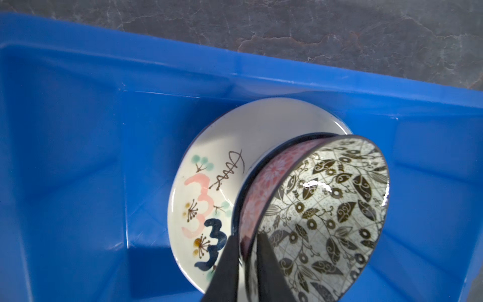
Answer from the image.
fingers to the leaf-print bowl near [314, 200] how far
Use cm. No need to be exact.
about 8 centimeters

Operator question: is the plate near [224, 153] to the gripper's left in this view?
yes

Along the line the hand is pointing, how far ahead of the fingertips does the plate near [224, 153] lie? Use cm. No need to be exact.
about 7 centimeters

